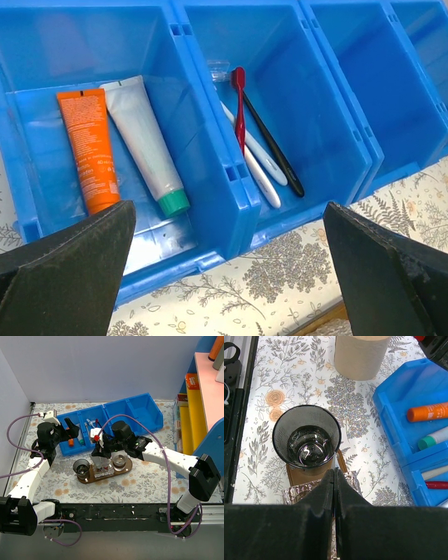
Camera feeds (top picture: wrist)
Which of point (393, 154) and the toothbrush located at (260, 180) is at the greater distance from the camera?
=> Point (393, 154)
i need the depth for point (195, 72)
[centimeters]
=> ~27.7 centimeters
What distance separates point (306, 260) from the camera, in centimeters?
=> ~38.9 centimeters
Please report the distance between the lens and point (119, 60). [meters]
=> ~0.333 meters
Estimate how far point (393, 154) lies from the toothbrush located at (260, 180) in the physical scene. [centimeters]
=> ~22.1 centimeters
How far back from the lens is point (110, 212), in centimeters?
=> ~12.4 centimeters
